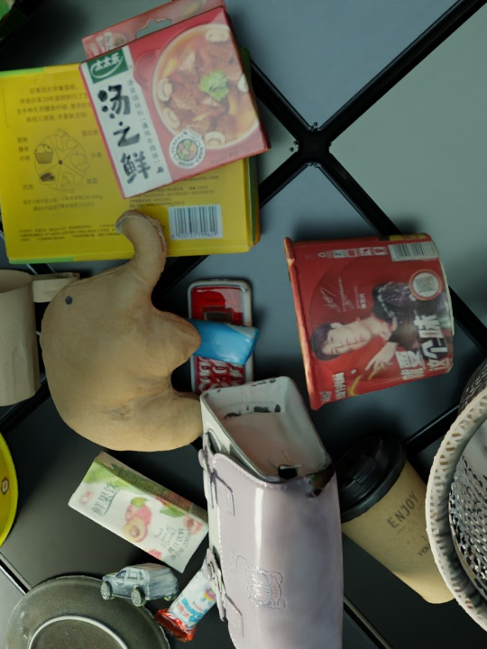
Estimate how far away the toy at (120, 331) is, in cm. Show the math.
Edge pixels: (124, 212), (167, 450)
Real size ≈ 19.9 cm
Size in pixels = √((167 − 124)² + (450 − 212)²) = 242 px
Focal length ≈ 830 px
Distance = focal length × real size / size in pixels = 830 × 19.9 / 242 = 68.3 cm
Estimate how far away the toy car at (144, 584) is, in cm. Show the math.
Edge pixels: (100, 594), (176, 576)
Real size ≈ 7.3 cm
Size in pixels = √((176 − 100)² + (594 − 576)²) = 78 px
Distance = focal length × real size / size in pixels = 830 × 7.3 / 78 = 77.7 cm
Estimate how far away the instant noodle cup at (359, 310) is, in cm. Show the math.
Edge pixels: (367, 237), (367, 393)
Real size ≈ 12.0 cm
Size in pixels = 393 − 237 = 156 px
Distance = focal length × real size / size in pixels = 830 × 12.0 / 156 = 63.8 cm
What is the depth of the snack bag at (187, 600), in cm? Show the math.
Edge pixels: (207, 559), (155, 618)
Real size ≈ 7.5 cm
Size in pixels = √((207 − 155)² + (618 − 559)²) = 79 px
Distance = focal length × real size / size in pixels = 830 × 7.5 / 79 = 78.8 cm
